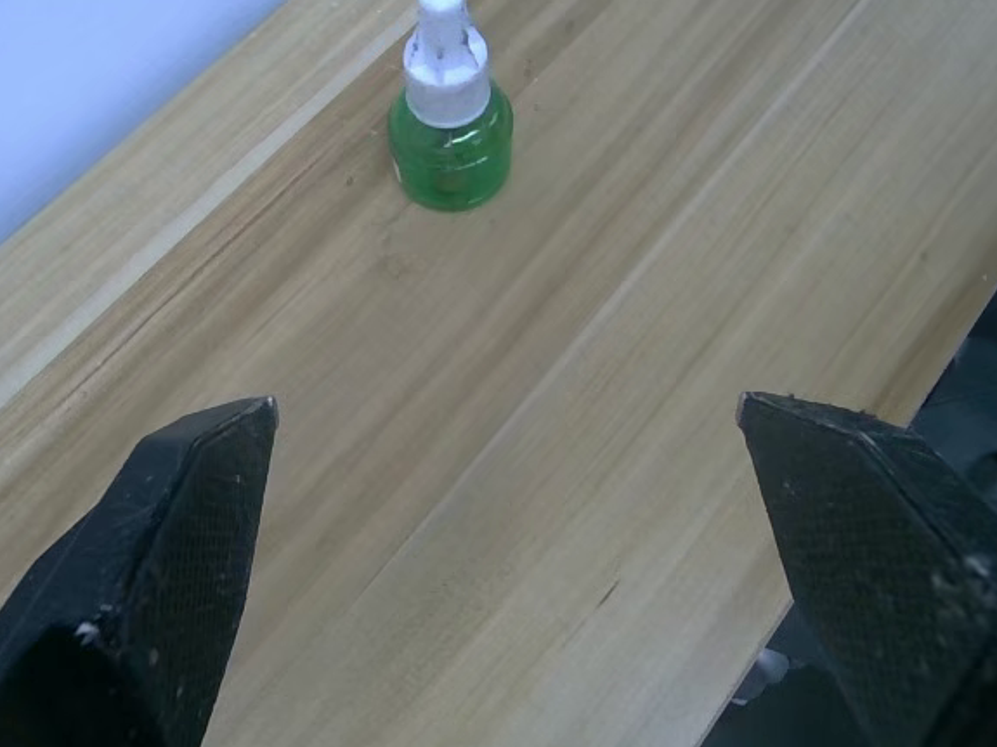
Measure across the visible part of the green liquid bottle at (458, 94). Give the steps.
Real size ≈ 3.5 cm
Endpoints: (401, 94), (503, 94)
Size in the image = 503 - 401 = 102 px
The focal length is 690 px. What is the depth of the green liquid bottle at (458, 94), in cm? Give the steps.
Depth = focal length * real size / size in the image = 690 * 3.5 / 102 = 23.7 cm
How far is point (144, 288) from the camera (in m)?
0.259
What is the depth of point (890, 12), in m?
0.286
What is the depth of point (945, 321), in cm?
23.9
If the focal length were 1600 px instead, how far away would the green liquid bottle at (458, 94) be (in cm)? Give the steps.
Depth = focal length * real size / size in the image = 1600 * 3.5 / 102 = 54.9 cm
